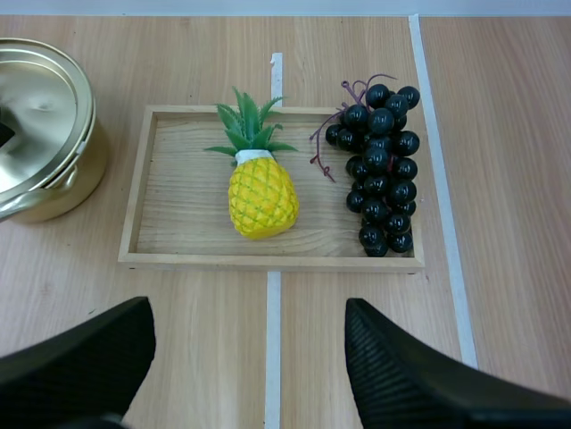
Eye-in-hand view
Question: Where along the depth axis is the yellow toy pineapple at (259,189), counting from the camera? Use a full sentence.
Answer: The camera is separated from the yellow toy pineapple at (259,189) by 26.7 cm.

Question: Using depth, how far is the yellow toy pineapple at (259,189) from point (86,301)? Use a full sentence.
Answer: The vector from the yellow toy pineapple at (259,189) to point (86,301) has a length of 18.8 cm.

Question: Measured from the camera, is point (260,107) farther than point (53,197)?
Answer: yes

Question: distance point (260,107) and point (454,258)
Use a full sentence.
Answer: Point (454,258) lies at a distance from point (260,107) of about 24.6 cm.

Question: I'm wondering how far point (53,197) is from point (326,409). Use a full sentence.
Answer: Point (53,197) lies at a distance from point (326,409) of about 27.1 cm.

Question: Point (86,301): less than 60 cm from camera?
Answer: yes

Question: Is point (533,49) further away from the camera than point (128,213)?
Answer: yes

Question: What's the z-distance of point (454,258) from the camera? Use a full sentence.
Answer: Relative to the camera, point (454,258) sits at a depth of 31.6 cm.

